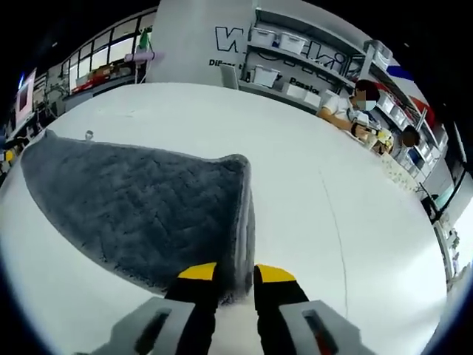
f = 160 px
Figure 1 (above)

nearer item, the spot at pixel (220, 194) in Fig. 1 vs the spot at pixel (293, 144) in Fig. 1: the spot at pixel (220, 194) in Fig. 1
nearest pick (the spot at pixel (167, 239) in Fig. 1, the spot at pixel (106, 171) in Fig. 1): the spot at pixel (167, 239) in Fig. 1
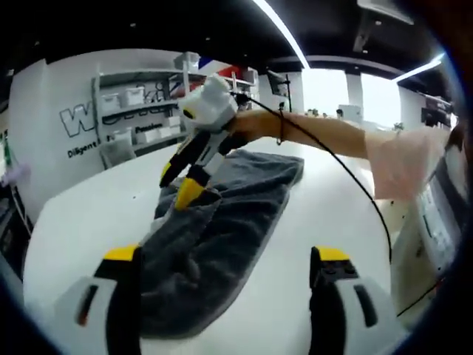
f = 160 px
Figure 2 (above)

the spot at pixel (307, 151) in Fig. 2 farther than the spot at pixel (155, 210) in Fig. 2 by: 36.6 cm
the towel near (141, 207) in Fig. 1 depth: 13.1 cm
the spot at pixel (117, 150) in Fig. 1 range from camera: 18.0 cm
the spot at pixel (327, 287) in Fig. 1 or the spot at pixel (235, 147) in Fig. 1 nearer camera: the spot at pixel (327, 287) in Fig. 1
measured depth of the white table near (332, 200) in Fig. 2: 29.2 cm
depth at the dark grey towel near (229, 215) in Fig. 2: 27.7 cm
